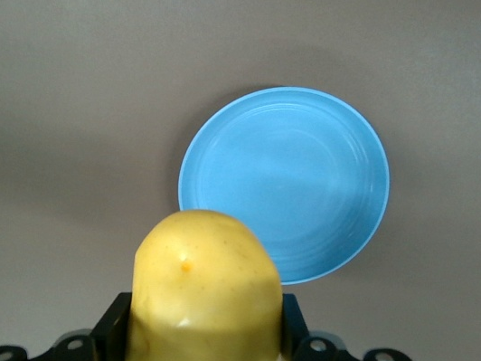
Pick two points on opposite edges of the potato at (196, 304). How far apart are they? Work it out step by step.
Physical size ≈ 5.9 cm
Edges: (132, 302), (281, 308)
Apparent size = √((281 - 132)² + (308 - 302)²) = 149 px
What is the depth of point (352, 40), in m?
0.310
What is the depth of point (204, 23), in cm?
30.6
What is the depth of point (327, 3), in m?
0.300
